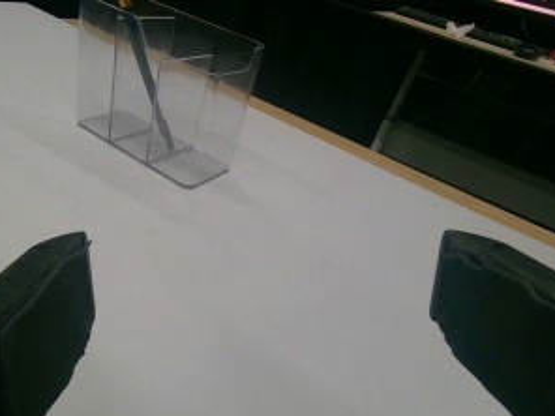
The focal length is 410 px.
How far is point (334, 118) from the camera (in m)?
1.701
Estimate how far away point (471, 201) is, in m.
0.466
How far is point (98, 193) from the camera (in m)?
0.272
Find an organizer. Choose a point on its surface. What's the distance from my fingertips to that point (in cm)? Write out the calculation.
Where the fingertips would meet: pixel (258, 248), depth ≈ 11.2 cm
Organizer: pixel (167, 68), depth ≈ 26.3 cm
Forward = object depth - fingertip depth = 26.3 - 11.2 = 15.1 cm
Right of the fingertips ≈ -4.7 cm
Down from the fingertips ≈ -10.8 cm
Total distance = √(forward² + right² + down²) = √(15.1² + (-4.7)² + (-10.8)²) = 19.2 cm
